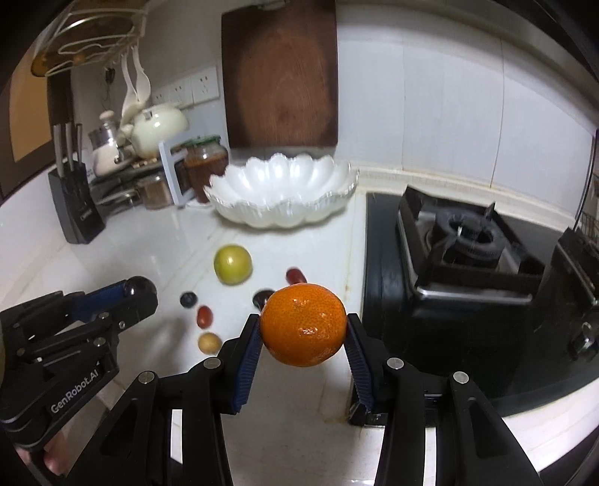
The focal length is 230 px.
**Judging by the image, how wide do you think the orange is (cm)? Tell me briefly.**
4.0 cm or so.

**At what distance from the camera does the orange appear (cm)? Tell me briefly.**
9.9 cm from the camera.

**I'd like to know which is nearer the camera: the black gas hob or the white scalloped bowl. Tell me briefly.**
the black gas hob

